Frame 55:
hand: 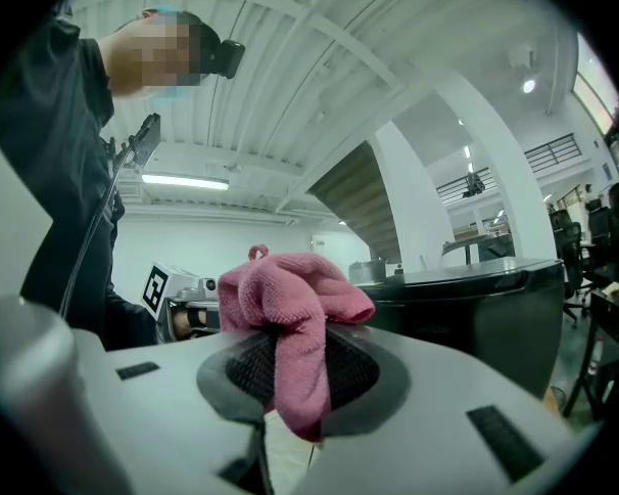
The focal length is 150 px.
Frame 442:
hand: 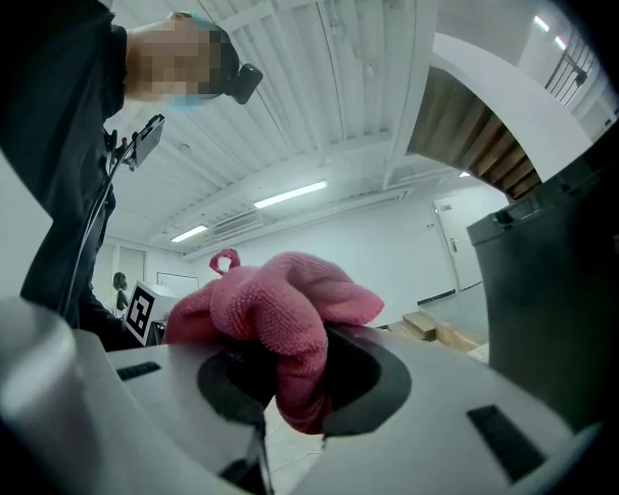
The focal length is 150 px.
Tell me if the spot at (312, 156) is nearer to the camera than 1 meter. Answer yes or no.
no

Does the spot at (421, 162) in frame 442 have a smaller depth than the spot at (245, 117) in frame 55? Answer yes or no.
no

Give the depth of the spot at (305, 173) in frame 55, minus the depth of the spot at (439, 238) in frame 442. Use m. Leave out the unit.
-0.61

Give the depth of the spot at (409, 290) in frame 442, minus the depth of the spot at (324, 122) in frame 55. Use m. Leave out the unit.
1.23

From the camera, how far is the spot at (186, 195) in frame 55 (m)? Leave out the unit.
2.41

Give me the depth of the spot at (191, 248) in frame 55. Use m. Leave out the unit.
2.55

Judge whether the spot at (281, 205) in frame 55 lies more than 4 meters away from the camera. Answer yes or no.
no

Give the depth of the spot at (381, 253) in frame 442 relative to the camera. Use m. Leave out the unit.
3.02

